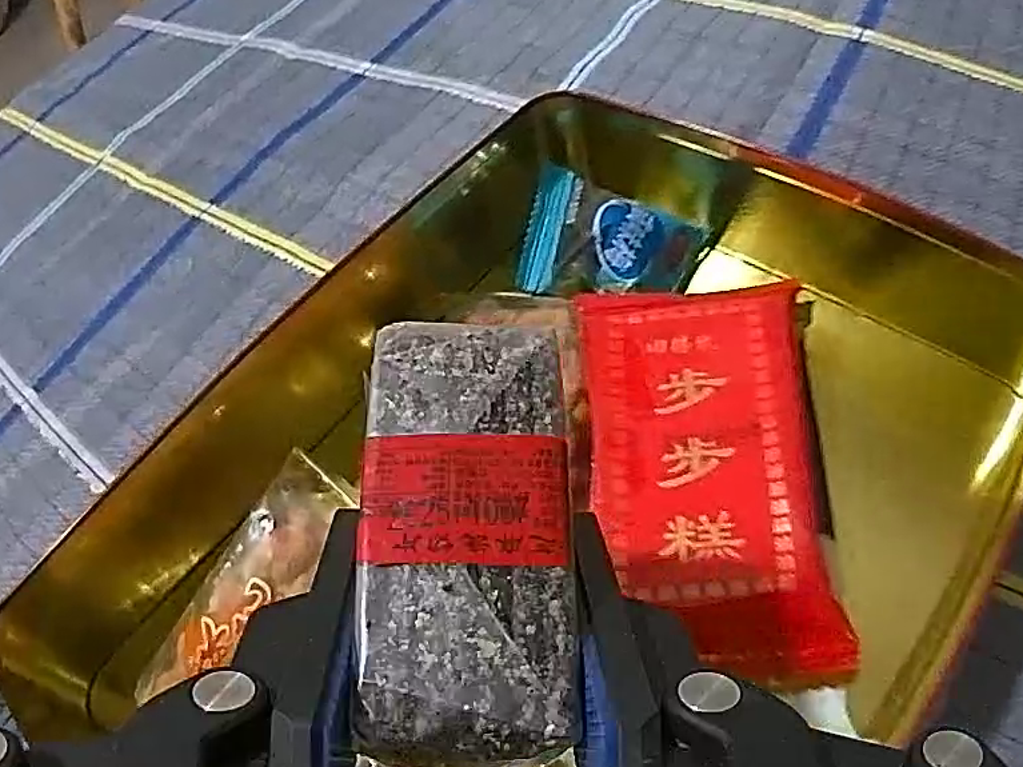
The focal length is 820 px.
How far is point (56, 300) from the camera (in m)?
0.331
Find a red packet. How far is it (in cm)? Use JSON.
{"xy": [704, 492], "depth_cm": 17.7}
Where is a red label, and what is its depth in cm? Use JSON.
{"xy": [438, 499], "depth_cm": 10.1}
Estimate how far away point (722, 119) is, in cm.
30.3
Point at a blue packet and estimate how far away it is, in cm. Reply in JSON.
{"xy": [586, 240], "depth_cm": 24.6}
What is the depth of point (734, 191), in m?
0.231
